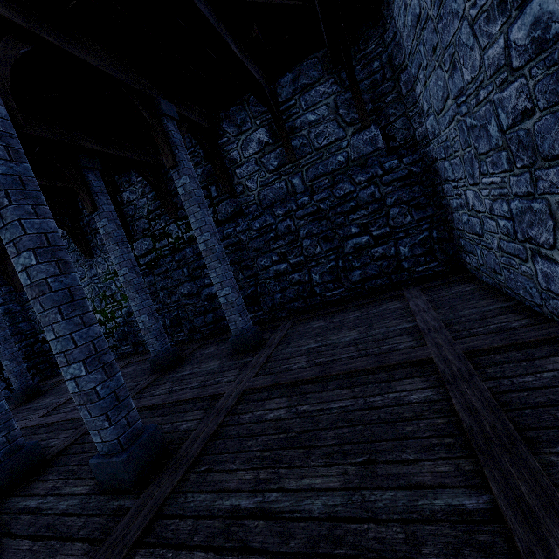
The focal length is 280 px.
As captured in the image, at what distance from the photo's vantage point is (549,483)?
1.64m

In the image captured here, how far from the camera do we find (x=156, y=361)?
691 centimetres

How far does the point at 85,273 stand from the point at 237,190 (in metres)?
7.14

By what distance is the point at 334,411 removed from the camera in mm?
3045

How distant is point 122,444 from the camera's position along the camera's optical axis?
3.02 m

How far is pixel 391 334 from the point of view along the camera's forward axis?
174 inches

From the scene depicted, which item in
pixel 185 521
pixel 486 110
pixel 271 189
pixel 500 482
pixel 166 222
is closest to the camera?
pixel 500 482

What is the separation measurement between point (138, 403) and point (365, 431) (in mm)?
4476

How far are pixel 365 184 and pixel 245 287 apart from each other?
164 inches

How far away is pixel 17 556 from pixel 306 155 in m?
8.07

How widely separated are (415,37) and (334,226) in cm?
375

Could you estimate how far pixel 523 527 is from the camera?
1.48 m

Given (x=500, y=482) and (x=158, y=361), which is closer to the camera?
(x=500, y=482)

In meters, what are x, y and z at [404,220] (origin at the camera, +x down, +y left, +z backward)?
(-1.37, -2.91, -6.50)

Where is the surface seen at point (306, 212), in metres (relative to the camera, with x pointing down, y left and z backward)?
(-1.72, -0.69, -7.19)

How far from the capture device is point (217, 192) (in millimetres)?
8344

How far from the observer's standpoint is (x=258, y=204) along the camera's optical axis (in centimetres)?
792

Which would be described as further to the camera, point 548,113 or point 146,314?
point 146,314

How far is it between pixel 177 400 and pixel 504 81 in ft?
19.6

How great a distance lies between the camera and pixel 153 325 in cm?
690

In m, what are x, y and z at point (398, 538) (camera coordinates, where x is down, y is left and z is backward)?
(1.55, -0.71, -1.67)

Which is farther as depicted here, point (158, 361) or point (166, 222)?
point (166, 222)

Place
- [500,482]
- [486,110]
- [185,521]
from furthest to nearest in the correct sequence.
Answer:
[486,110] > [185,521] > [500,482]
